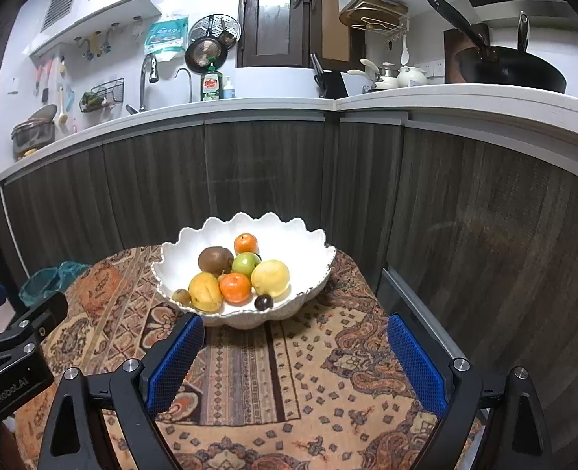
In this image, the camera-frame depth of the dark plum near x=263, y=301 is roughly 31.9 centimetres.
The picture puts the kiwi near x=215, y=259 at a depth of 37.4 centimetres.
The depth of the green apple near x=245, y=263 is 36.9 centimetres.
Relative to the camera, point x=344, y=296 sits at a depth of 36.6 centimetres.
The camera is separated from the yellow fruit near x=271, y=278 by 33.2 centimetres.
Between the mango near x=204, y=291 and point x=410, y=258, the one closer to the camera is the mango near x=204, y=291.
